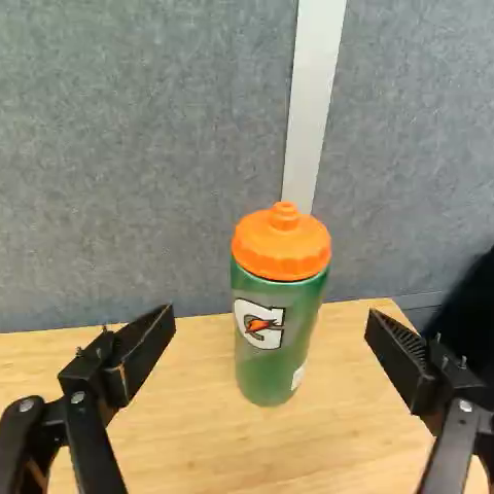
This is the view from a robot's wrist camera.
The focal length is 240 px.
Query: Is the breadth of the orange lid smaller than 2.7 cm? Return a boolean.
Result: false
